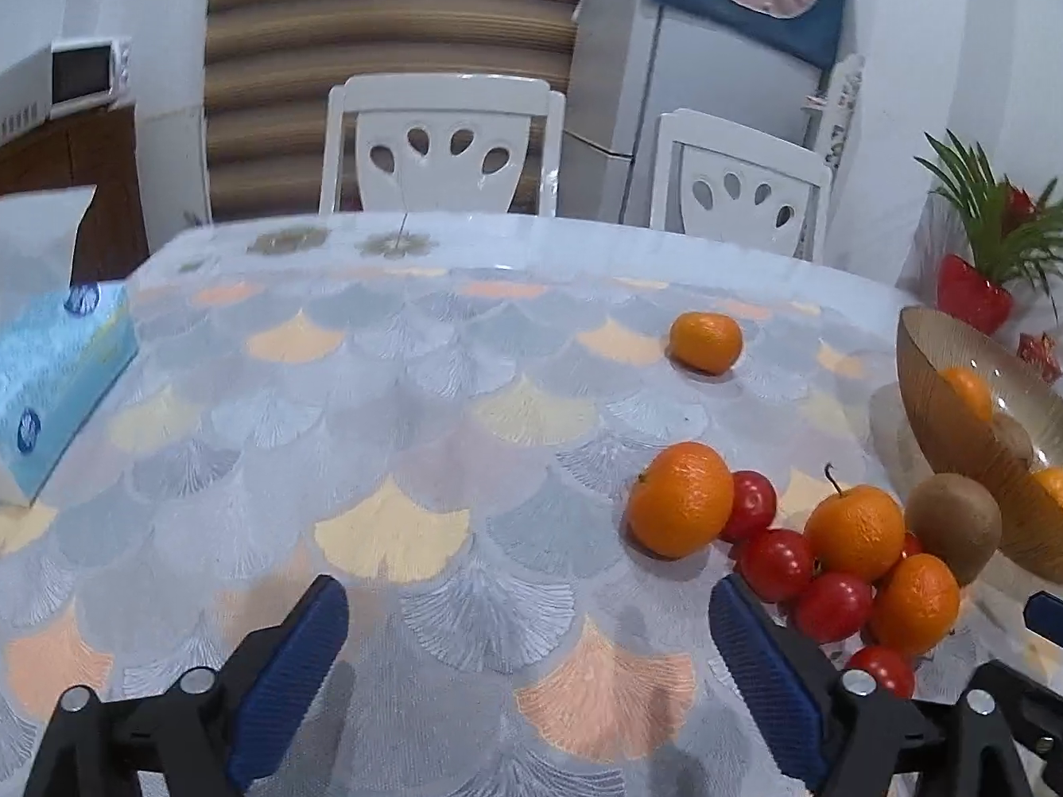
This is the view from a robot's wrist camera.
**Question:** Estimate the large orange at x=682, y=496's real width, not how big it looks in the image. Tell me briefly.
**Answer:** Close to 42 millimetres.

